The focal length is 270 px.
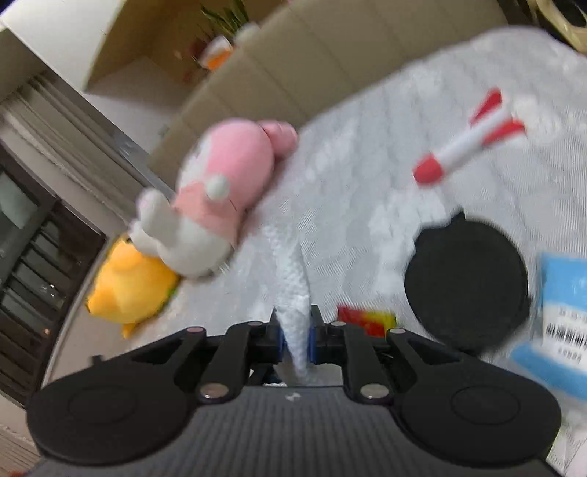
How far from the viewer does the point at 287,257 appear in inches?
5.12

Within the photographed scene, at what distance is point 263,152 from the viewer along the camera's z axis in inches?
23.60

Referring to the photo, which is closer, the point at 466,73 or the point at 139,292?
the point at 466,73

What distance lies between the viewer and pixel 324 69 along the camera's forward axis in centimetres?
62.6

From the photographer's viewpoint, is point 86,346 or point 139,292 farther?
point 86,346

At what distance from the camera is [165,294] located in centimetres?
60.4

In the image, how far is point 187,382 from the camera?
0.067 m

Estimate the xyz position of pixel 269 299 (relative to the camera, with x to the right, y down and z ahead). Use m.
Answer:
(-0.035, 0.069, 0.370)

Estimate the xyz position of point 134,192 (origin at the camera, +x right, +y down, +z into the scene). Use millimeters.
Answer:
(-1075, -379, 1567)

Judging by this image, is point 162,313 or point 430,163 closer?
point 430,163

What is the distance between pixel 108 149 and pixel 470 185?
1.935 meters

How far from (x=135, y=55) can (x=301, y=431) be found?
66.24 inches

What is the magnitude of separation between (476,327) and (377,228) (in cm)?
18.7

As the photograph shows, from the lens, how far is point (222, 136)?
54.0 cm

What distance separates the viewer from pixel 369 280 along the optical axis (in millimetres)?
284

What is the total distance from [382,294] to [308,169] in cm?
35.3

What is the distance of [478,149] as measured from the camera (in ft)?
0.873

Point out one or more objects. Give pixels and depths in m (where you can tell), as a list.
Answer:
- flat round black container (466,282): 0.179 m
- beige headboard (330,66): 0.615 m
- pink plush (227,176)
- blue tissue pack (561,304)
- yellow plush (128,282): 0.569 m
